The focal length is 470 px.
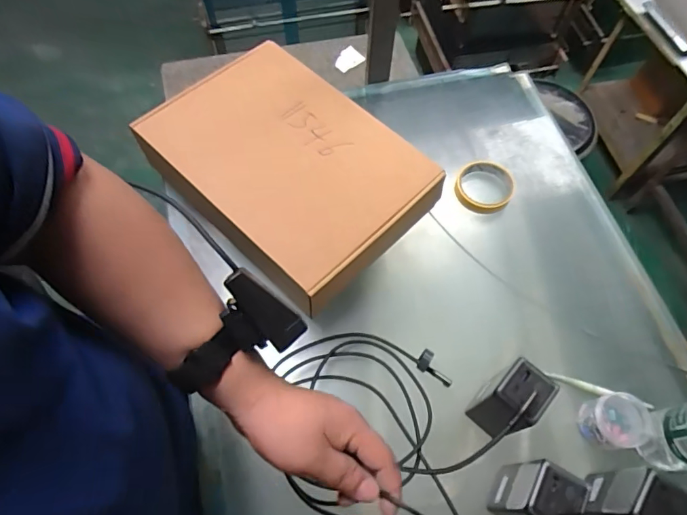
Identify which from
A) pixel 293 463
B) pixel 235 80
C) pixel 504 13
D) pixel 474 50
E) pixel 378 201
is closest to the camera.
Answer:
pixel 293 463

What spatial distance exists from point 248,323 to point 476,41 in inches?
57.78

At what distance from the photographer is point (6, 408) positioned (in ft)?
0.750

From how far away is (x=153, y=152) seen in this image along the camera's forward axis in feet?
2.083

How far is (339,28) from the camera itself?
1646 mm

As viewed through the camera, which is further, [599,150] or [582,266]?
[599,150]

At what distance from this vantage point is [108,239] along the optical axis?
32.9 centimetres

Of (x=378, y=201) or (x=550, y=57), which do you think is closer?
(x=378, y=201)

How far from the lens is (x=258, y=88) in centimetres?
68.5

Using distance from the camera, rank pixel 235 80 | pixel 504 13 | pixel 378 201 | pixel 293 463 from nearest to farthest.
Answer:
pixel 293 463 → pixel 378 201 → pixel 235 80 → pixel 504 13

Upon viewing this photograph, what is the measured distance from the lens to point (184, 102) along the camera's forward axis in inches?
26.25

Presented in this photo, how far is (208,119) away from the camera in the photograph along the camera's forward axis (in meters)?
0.657

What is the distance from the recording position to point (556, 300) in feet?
2.150

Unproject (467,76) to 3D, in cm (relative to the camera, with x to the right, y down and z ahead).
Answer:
(21.9, -32.0, 83.5)

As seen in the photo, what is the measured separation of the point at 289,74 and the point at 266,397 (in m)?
0.503

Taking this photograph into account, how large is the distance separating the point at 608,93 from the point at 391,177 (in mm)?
1357

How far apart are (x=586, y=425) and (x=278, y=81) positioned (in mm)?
612

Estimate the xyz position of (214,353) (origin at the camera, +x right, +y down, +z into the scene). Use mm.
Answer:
(-95, 72, 353)

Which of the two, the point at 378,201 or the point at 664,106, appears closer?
the point at 378,201

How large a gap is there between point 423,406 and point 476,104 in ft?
1.695

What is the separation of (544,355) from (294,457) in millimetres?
415

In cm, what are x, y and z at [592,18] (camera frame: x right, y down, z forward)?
(82.7, -79.3, 155.9)

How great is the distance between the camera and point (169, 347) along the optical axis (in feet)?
1.141
